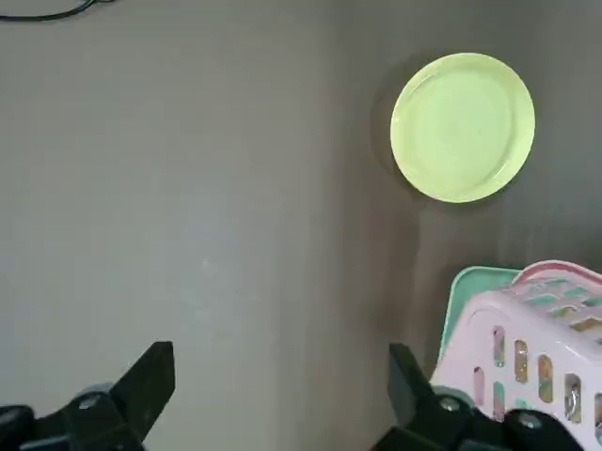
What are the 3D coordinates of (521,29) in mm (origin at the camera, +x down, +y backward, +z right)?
(-257, -461, 279)

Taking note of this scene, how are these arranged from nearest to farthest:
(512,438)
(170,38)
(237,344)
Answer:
(512,438) → (170,38) → (237,344)

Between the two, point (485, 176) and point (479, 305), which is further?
point (485, 176)

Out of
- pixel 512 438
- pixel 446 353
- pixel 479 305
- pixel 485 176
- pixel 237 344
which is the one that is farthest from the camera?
pixel 237 344

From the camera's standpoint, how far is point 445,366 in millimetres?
333

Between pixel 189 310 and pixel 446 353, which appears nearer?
pixel 446 353

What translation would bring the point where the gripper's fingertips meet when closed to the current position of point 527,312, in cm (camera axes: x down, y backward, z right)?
(0.8, -10.5, 17.0)

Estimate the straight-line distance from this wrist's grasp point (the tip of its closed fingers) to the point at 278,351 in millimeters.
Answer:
395

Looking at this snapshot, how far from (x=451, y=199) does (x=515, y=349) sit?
0.255 m

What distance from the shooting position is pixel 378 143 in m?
0.483

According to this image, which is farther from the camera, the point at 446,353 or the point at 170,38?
the point at 170,38

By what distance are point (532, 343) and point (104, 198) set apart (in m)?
0.505

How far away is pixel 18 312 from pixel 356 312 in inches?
18.97

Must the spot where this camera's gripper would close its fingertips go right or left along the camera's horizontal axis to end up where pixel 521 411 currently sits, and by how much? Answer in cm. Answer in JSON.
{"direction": "right", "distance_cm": 6.5}

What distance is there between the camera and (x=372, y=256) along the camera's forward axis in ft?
1.668

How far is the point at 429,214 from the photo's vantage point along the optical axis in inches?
19.69

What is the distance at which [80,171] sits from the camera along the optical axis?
1.590 feet

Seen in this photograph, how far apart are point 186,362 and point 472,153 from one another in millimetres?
496

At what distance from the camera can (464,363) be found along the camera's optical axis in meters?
0.311

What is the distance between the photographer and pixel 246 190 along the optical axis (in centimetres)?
49.1

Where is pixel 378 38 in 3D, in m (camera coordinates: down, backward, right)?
(-0.245, -0.462, 0.097)

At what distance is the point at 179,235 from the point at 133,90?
0.197 metres

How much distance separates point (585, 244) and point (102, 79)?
0.691 m

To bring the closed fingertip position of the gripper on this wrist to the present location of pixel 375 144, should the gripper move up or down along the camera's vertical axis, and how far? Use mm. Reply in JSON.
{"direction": "up", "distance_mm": 165}

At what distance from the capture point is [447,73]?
0.465m

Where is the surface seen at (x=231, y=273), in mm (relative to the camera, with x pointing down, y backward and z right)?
(60, -510, -99)

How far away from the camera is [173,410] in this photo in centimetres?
54.2
